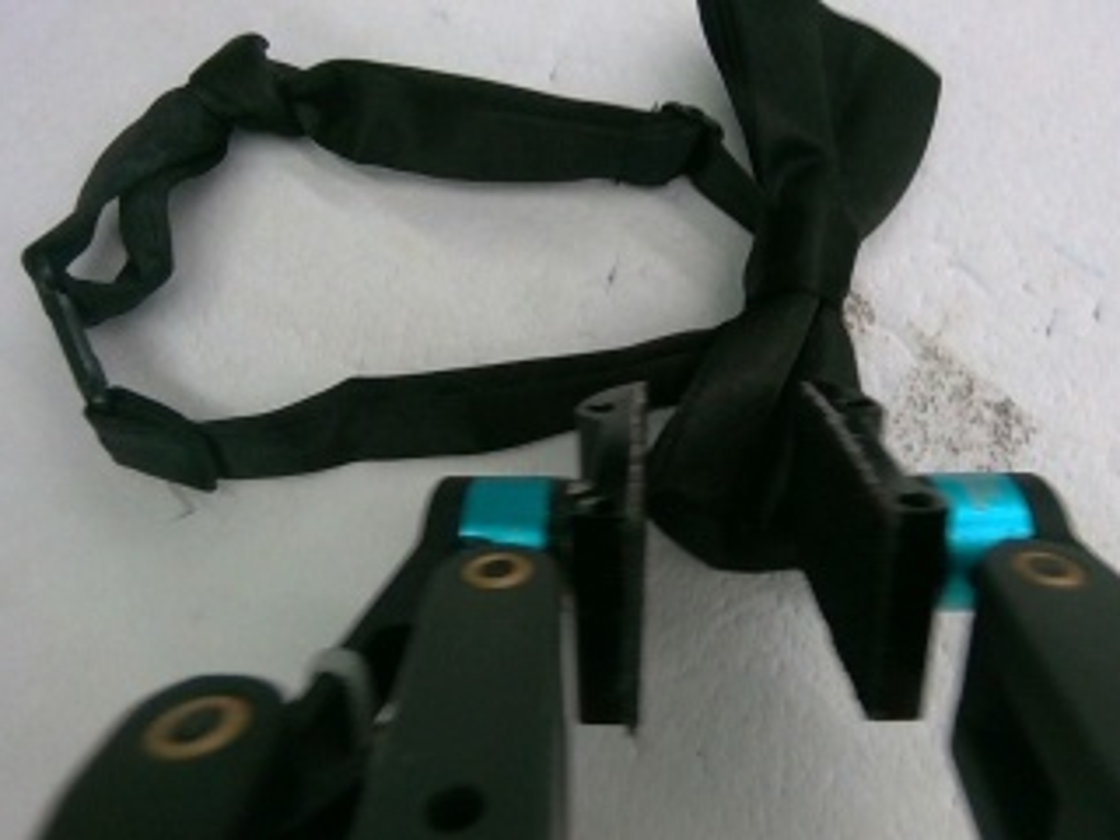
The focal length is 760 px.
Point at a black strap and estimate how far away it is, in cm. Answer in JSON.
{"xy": [831, 89], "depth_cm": 12.2}
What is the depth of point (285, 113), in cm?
12.6
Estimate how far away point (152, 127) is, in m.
0.124
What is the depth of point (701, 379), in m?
0.099
